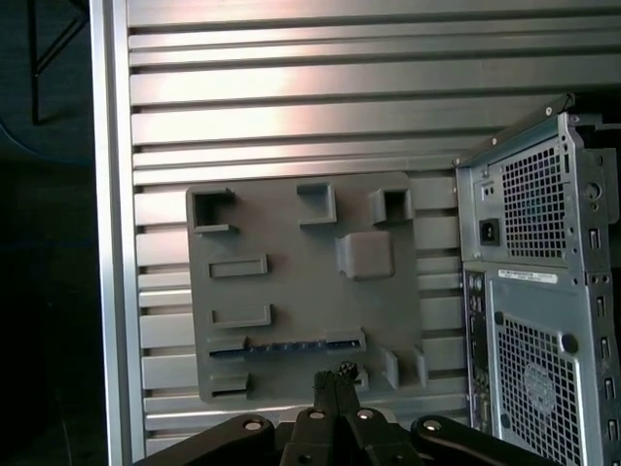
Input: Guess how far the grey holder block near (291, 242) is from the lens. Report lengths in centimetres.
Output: ~37.2 centimetres.
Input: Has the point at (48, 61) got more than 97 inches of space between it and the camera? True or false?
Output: False.
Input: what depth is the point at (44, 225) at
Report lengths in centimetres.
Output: ~119.1 centimetres.
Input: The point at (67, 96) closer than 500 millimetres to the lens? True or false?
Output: False.
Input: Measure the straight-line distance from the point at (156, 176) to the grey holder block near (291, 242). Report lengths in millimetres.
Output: ~149 millimetres.
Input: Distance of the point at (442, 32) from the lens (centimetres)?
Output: ~39.0 centimetres.
